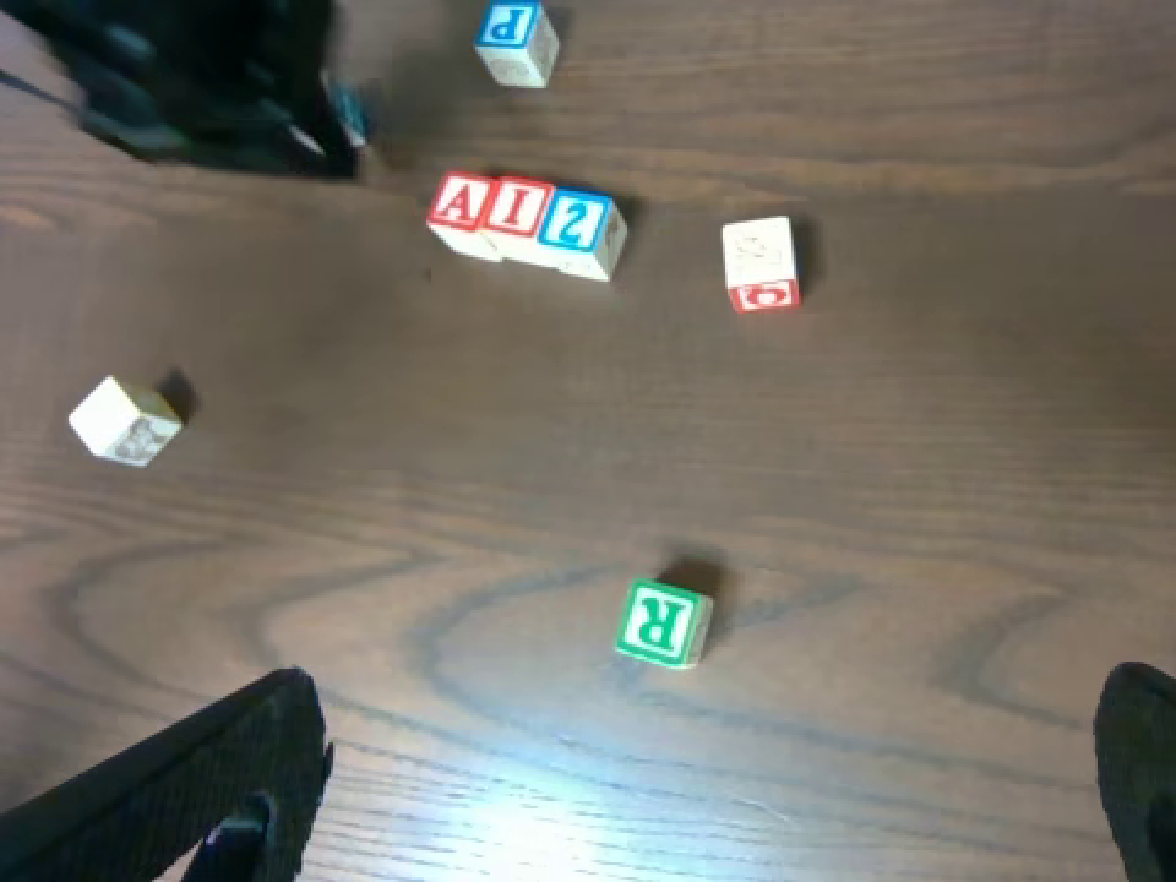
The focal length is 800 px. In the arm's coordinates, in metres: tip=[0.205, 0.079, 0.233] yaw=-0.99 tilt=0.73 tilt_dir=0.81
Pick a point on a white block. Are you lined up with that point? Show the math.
White block: pixel (126, 425)
Spot straight below the gripper: (818, 685)
Offset right in the image: about -0.332 m
Offset up in the image: about 0.119 m
Image right, in the arm's axes = (cos(yaw), sin(yaw)) = (cos(-0.99), sin(-0.99)) = (0.549, -0.836)
Image up, in the arm's axes = (-sin(yaw), cos(yaw)) = (0.836, 0.549)
Move = offset right * image right + offset up * image up = -0.332 * (0.549, -0.836) + 0.119 * (0.836, 0.549) = (-0.083, 0.343) m
Target = tip + move = (0.205, 0.079) + (-0.083, 0.343) = (0.122, 0.422) m
Distance to move = sqrt((-0.083)^2 + 0.343^2) = 0.353 m
Lined up (within 0.02 m)? 0.353 >= 0.02, so no
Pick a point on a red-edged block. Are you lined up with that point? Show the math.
Red-edged block: pixel (523, 197)
Spot straight below the gripper: (818, 685)
Offset right in the image: about -0.129 m
Offset up in the image: about 0.220 m
Image right, in the arm's axes = (cos(yaw), sin(yaw)) = (cos(-0.99), sin(-0.99)) = (0.549, -0.836)
Image up, in the arm's axes = (-sin(yaw), cos(yaw)) = (0.836, 0.549)
Move = offset right * image right + offset up * image up = -0.129 * (0.549, -0.836) + 0.220 * (0.836, 0.549) = (0.113, 0.229) m
Target = tip + move = (0.205, 0.079) + (0.113, 0.229) = (0.318, 0.308) m
Distance to move = sqrt(0.113^2 + 0.229^2) = 0.255 m
Lined up (within 0.02 m)? 0.255 >= 0.02, so no
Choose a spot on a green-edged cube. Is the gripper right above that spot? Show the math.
Green-edged cube: pixel (665, 625)
Spot straight below the gripper: (818, 685)
Offset right in the image: about -0.057 m
Offset up in the image: about 0.022 m
Image right, in the arm's axes = (cos(yaw), sin(yaw)) = (cos(-0.99), sin(-0.99)) = (0.549, -0.836)
Image up, in the arm's axes = (-sin(yaw), cos(yaw)) = (0.836, 0.549)
Move = offset right * image right + offset up * image up = -0.057 * (0.549, -0.836) + 0.022 * (0.836, 0.549) = (-0.013, 0.060) m
Target = tip + move = (0.205, 0.079) + (-0.013, 0.060) = (0.192, 0.139) m
Distance to move = sqrt((-0.013)^2 + 0.060^2) = 0.061 m
Lined up (within 0.02 m)? 0.061 >= 0.02, so no
